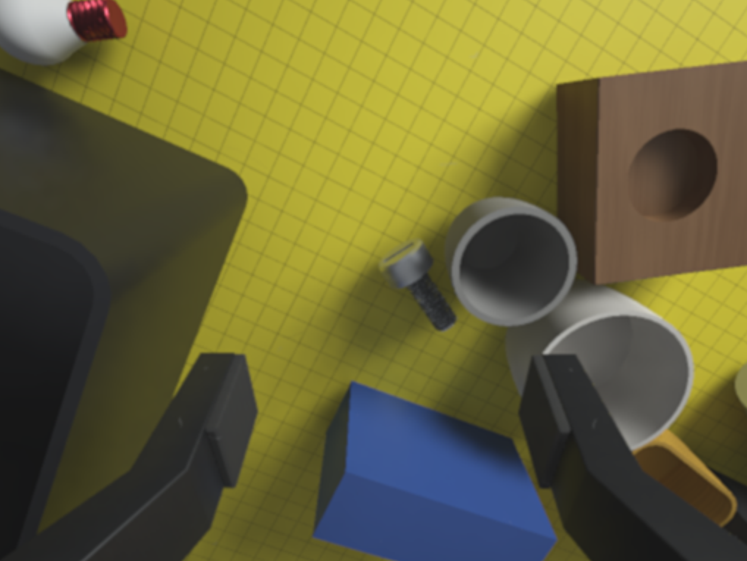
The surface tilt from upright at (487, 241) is 90°.
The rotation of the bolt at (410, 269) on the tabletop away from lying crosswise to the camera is 56°.
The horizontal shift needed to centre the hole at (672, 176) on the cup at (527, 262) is 69 mm.
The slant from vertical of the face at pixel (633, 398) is 4°.
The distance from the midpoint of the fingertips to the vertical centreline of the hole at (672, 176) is 115 mm.
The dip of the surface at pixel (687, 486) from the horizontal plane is 90°.
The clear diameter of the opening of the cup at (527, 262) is 41 mm.
